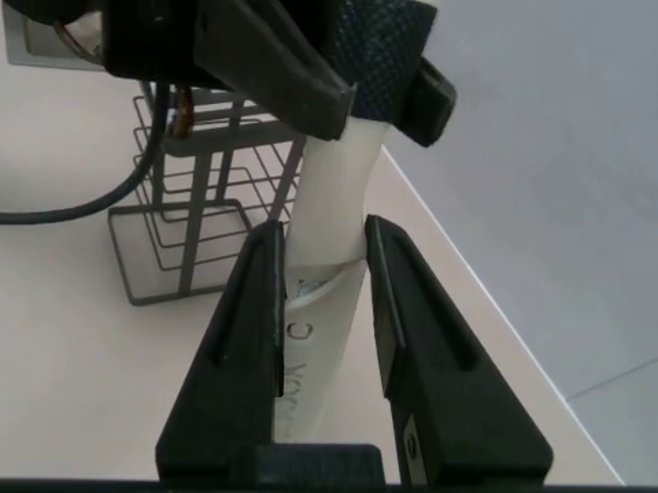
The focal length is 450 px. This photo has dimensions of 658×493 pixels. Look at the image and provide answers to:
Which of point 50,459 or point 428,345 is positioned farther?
point 50,459

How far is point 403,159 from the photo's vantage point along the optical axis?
0.726m

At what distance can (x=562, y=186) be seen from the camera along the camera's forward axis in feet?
1.758

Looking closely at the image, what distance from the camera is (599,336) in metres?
0.519

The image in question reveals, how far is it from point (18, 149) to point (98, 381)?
302 mm

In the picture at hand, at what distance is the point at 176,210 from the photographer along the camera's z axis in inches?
20.58

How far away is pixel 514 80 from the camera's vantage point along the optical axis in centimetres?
56.9

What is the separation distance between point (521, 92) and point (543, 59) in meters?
0.041

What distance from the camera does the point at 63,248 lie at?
432mm

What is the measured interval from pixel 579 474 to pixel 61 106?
0.781m

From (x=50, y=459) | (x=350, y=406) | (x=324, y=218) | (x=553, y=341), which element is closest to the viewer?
(x=324, y=218)

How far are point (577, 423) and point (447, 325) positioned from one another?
0.565 metres

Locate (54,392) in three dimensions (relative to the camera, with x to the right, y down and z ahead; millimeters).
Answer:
(-227, 121, 349)

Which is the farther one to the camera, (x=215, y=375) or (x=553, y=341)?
(x=553, y=341)

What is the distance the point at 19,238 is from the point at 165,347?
0.183 m

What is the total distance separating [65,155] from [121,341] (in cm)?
25.7

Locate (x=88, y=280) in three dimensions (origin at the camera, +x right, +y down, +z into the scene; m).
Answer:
(-0.238, 0.033, 0.422)

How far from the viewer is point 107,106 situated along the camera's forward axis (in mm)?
593

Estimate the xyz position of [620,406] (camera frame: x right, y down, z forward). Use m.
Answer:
(0.313, 0.173, 0.509)

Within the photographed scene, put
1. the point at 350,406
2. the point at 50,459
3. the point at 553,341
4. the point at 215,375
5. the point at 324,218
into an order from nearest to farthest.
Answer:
1. the point at 215,375
2. the point at 324,218
3. the point at 50,459
4. the point at 350,406
5. the point at 553,341

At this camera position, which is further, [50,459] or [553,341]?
[553,341]

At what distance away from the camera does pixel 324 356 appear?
12.6 cm

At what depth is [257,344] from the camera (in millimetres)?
82
